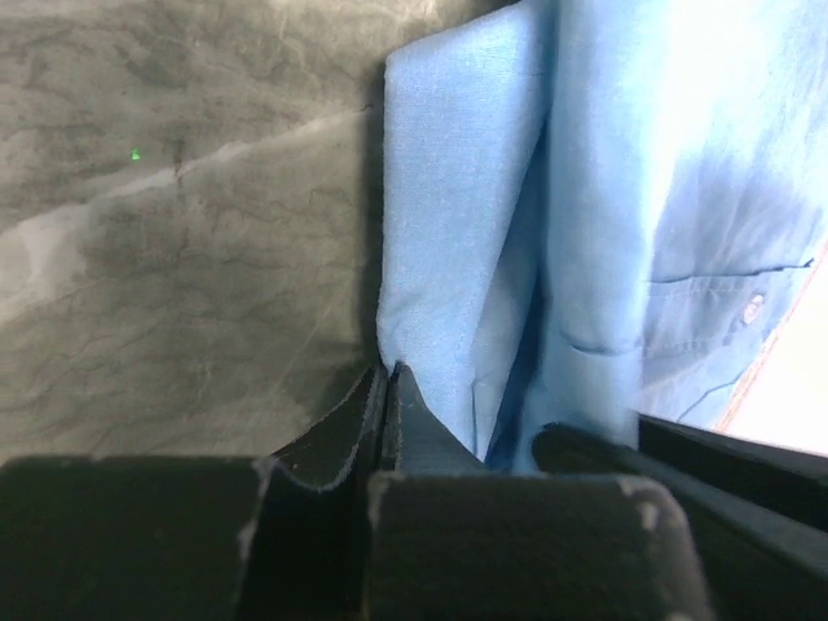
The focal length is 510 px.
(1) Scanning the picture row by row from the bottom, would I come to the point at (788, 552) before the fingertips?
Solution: Yes.
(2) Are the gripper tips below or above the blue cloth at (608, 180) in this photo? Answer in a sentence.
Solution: In the photo, the gripper tips are below the blue cloth at (608, 180).
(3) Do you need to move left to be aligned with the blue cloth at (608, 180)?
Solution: No.
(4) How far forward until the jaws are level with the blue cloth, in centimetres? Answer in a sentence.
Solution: The blue cloth lies ahead of the gripper tips, along the gripper axis, by 2.2 cm.
